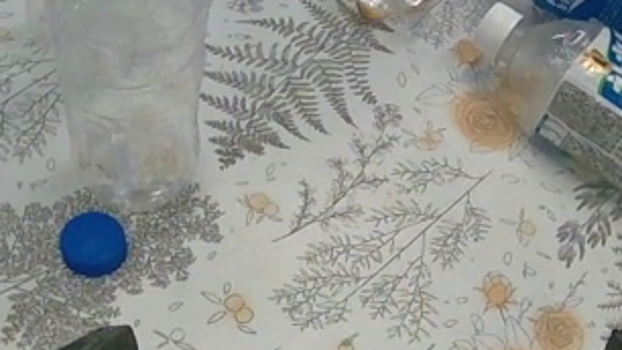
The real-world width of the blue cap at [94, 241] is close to 30mm.
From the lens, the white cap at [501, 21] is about 463mm away.
